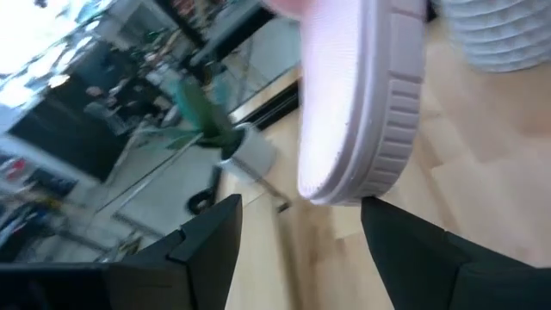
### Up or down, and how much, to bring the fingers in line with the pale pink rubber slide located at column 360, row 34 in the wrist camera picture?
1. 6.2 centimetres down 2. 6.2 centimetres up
2

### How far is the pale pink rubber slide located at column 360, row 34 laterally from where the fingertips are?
1.6 centimetres to the right

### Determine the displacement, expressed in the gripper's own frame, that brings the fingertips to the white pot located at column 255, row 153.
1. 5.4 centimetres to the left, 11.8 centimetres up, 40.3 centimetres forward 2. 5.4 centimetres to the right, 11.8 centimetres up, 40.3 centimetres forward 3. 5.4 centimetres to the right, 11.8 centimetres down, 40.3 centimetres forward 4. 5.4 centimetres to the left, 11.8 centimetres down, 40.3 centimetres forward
4

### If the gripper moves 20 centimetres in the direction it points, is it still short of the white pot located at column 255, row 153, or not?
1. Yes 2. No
1

